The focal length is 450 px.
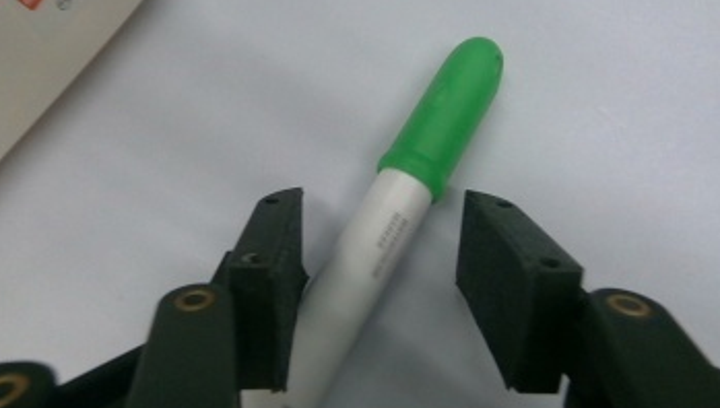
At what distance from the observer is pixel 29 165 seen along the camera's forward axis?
0.362 feet

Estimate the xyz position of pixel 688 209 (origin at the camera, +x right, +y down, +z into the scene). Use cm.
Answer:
(8.9, 0.1, 12.5)

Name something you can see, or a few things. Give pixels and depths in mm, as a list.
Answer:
- green cap (438, 120): 112 mm

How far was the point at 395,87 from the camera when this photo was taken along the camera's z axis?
0.420ft

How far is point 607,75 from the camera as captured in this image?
13.6 centimetres

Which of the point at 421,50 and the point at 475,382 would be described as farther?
the point at 421,50

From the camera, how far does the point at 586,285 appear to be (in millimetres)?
116

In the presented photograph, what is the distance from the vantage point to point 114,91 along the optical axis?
11.9 cm

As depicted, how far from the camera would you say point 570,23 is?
14.0cm

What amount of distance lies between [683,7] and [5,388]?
19.3cm

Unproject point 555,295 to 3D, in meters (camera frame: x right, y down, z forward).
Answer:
(0.028, 0.013, 0.067)

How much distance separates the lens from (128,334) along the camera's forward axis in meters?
0.102

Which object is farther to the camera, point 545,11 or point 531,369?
point 545,11

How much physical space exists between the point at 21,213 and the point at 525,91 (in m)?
0.139

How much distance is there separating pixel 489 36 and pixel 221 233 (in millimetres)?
98

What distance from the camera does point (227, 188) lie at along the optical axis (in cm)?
11.5

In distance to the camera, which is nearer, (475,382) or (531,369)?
(531,369)
